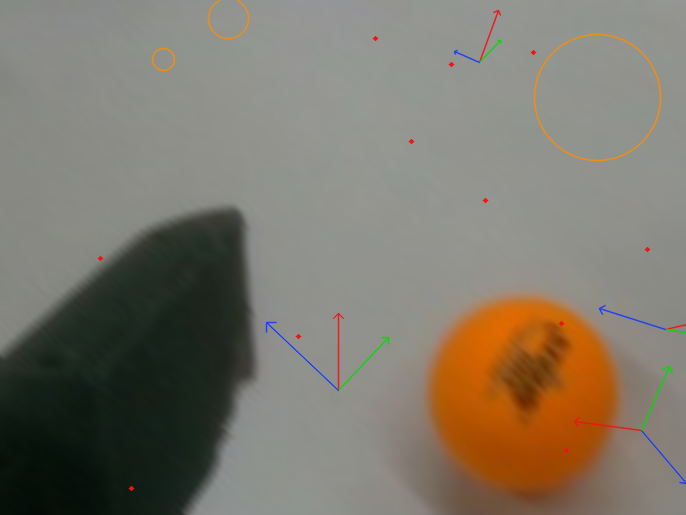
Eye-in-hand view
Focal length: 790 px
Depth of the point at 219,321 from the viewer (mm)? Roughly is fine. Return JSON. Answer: {"answer_mm": 90}
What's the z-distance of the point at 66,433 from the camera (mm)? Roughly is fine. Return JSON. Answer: {"answer_mm": 69}
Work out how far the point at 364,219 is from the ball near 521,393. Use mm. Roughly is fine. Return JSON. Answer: {"answer_mm": 98}
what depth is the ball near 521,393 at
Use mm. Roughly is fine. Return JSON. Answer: {"answer_mm": 150}
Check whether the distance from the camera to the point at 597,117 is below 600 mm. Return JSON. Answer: {"answer": true}
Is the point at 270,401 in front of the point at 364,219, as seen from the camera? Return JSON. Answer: {"answer": true}
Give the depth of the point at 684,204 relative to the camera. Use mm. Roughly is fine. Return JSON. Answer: {"answer_mm": 221}
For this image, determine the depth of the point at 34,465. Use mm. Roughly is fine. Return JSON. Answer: {"answer_mm": 71}
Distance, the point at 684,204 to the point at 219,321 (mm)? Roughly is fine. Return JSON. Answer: {"answer_mm": 174}
